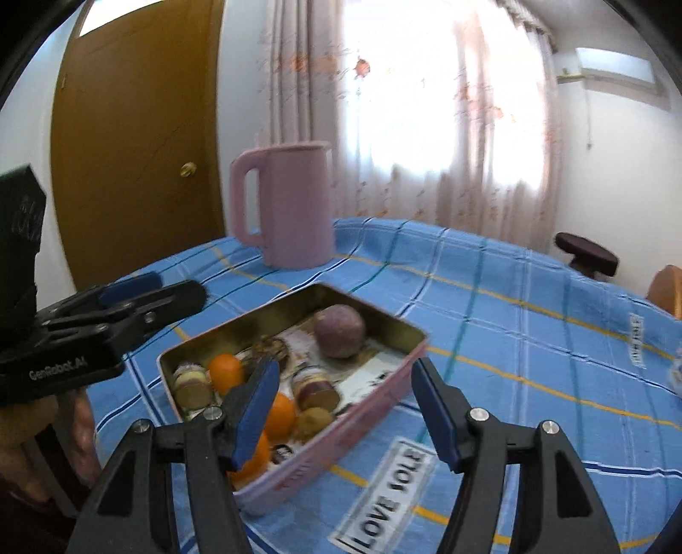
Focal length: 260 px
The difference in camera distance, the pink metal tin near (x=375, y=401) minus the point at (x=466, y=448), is 10.5 centimeters.
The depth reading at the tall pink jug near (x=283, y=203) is 39.6 centimeters.
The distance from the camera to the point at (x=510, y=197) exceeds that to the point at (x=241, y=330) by 123.1 centimeters.
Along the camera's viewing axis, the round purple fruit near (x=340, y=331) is 22.9 centimeters out.
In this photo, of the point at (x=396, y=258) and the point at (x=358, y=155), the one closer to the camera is the point at (x=396, y=258).
